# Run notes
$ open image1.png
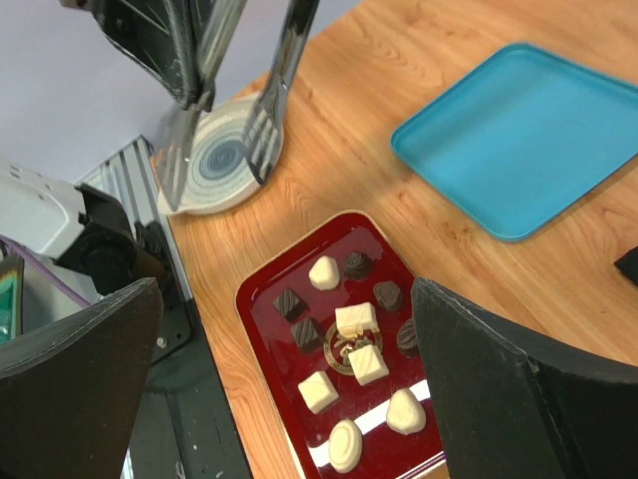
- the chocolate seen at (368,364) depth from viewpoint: 0.363 m
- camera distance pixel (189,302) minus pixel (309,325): 0.090 m
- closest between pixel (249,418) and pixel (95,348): pixel (95,348)
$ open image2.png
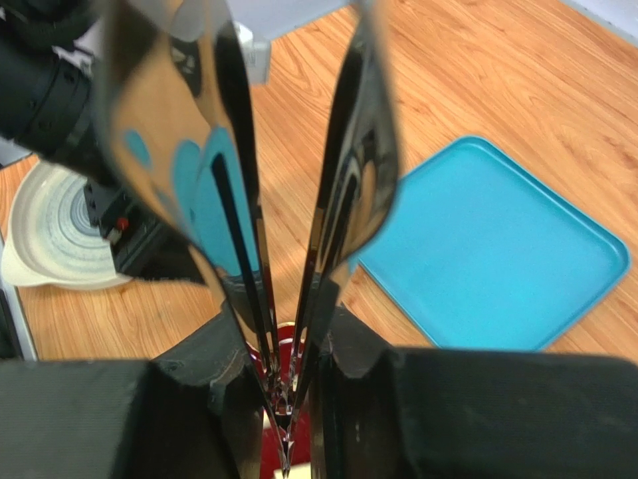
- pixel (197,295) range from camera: 0.380 m
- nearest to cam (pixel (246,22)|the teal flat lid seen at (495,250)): the teal flat lid seen at (495,250)
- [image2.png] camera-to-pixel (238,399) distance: 0.065 m
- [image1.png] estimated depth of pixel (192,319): 0.476 m
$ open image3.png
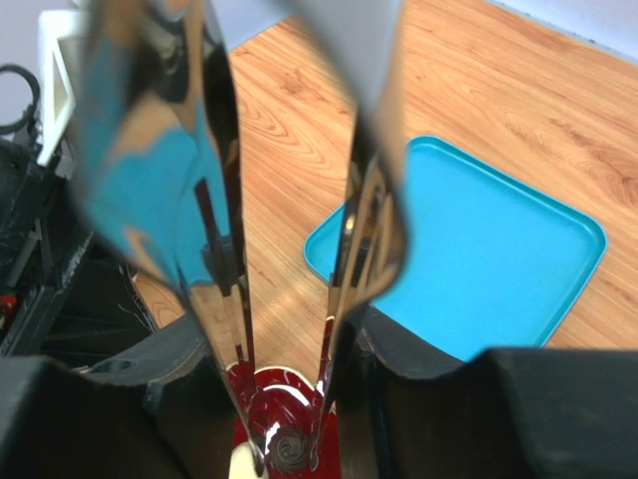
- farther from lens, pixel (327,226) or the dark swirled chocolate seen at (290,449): pixel (327,226)
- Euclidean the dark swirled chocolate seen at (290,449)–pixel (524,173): 0.316 m
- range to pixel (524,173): 0.411 m
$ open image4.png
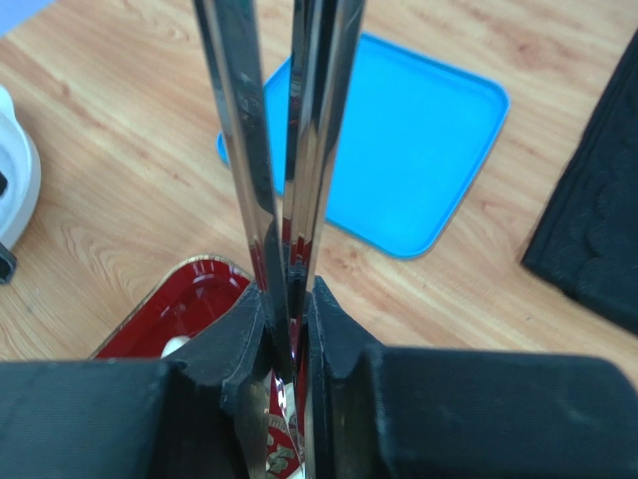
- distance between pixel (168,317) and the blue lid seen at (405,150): 0.221 m
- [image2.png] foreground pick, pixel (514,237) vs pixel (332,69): pixel (514,237)
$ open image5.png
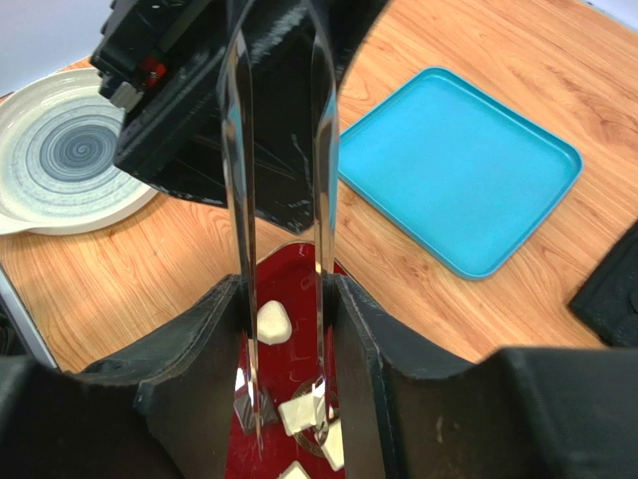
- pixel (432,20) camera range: 0.522 m
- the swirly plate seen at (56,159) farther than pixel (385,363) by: 0.307 m
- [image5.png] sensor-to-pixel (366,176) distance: 0.407 m
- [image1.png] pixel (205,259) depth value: 0.516 m
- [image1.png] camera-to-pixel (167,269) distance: 0.514 m
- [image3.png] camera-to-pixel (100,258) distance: 0.179 m
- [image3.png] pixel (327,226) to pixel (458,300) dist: 0.122 m
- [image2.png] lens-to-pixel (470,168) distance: 0.434 m
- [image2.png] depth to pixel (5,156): 0.494 m
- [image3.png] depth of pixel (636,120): 0.442 m
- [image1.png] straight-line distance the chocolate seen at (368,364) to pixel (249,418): 0.129 m
